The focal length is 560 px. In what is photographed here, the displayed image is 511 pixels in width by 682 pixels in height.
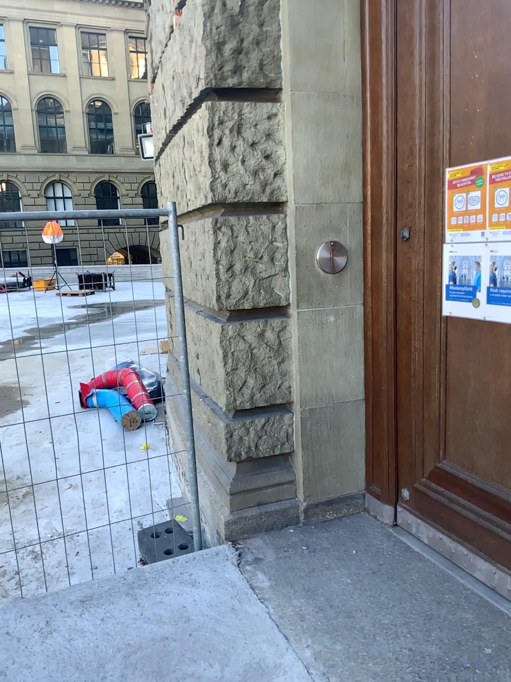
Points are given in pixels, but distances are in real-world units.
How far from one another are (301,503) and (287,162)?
1735mm

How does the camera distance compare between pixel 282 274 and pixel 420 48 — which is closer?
pixel 420 48

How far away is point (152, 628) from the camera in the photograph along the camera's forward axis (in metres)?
2.24

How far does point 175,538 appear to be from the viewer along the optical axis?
3412mm

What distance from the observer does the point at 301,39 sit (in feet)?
8.52

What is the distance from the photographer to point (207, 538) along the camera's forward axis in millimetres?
3018

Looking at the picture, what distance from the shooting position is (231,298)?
2734mm

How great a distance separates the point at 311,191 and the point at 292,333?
27.1 inches

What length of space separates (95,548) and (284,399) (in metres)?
1.53

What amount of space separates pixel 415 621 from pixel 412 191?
5.82ft

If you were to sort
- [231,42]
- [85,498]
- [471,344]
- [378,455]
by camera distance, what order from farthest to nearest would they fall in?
[85,498]
[378,455]
[231,42]
[471,344]

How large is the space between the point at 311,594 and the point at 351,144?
2.08 metres

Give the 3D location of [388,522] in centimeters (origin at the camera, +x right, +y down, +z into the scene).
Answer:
(69, 97, 288)

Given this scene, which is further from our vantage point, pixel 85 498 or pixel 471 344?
pixel 85 498

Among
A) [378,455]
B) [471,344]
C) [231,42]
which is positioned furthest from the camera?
[378,455]

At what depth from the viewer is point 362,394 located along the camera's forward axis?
298 centimetres

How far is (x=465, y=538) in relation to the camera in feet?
8.00

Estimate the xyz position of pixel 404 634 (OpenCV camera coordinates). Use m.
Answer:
(0.56, 1.12, 2.11)

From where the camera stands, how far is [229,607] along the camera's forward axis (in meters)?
2.32

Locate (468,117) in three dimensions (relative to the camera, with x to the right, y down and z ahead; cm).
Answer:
(82, -83, 216)

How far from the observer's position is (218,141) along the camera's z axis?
8.63 feet

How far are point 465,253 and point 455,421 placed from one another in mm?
734

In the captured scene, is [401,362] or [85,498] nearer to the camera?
[401,362]
